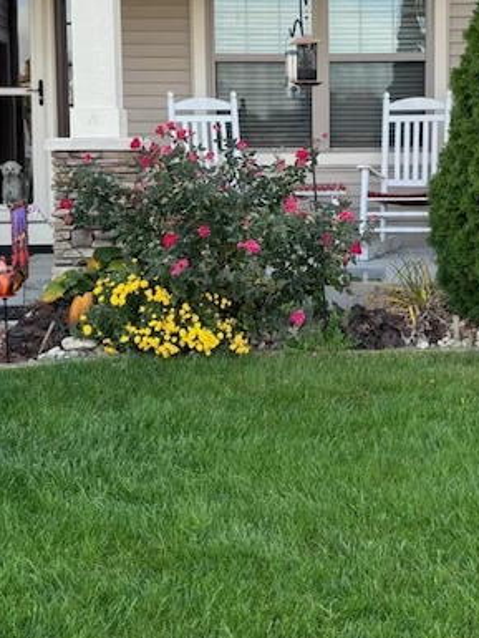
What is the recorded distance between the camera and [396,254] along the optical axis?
6.22 metres

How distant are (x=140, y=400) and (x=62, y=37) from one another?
4445 mm

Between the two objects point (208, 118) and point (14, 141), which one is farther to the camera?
point (14, 141)

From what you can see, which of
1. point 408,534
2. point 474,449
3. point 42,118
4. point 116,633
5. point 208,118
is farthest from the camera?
point 42,118

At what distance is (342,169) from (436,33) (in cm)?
133

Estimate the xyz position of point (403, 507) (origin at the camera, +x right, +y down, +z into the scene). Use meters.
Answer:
(0.49, 0.56, 2.66)

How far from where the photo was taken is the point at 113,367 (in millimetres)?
4285

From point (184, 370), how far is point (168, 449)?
1.02m

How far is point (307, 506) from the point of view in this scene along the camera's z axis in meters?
2.69

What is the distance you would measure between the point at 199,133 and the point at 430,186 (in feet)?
6.85

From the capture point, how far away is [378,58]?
6.86 m

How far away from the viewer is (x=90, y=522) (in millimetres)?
2649

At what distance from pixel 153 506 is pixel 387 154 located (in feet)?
14.4

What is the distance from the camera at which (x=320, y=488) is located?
2.82 meters

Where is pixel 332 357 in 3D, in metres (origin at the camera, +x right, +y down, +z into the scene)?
(0.47, 0.18, 4.40)

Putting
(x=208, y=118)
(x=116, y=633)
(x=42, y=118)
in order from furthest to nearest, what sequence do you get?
(x=42, y=118), (x=208, y=118), (x=116, y=633)

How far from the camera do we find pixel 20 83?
7.21 meters

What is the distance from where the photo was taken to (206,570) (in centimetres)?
236

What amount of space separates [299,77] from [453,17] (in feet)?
6.32

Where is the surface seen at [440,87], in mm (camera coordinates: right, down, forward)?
(1600, -1849, 6695)

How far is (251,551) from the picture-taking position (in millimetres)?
2444

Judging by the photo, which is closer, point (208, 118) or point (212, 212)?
point (212, 212)

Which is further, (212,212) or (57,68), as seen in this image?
(57,68)
